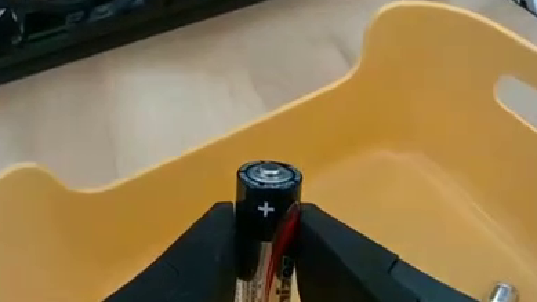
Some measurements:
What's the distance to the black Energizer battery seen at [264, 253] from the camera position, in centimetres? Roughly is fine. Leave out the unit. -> 10
